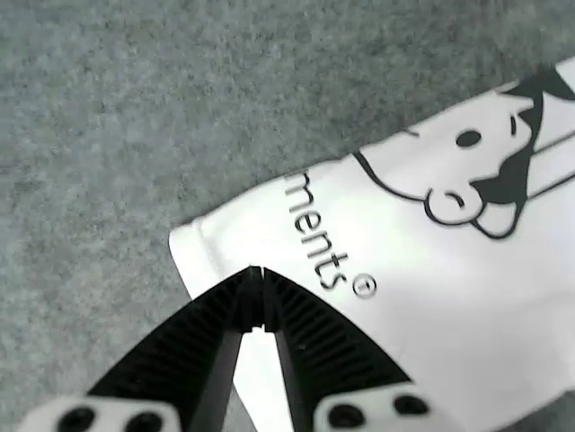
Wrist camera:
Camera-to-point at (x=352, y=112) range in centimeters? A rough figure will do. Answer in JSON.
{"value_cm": 19}
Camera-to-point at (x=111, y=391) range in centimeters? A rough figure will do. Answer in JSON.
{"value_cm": 8}
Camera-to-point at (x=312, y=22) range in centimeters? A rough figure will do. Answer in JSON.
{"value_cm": 18}
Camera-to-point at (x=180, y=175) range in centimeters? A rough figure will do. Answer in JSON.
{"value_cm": 20}
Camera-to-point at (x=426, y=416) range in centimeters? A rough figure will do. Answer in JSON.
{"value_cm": 7}
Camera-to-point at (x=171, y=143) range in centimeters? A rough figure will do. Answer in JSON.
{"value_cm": 19}
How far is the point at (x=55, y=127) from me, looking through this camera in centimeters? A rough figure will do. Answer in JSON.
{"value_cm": 20}
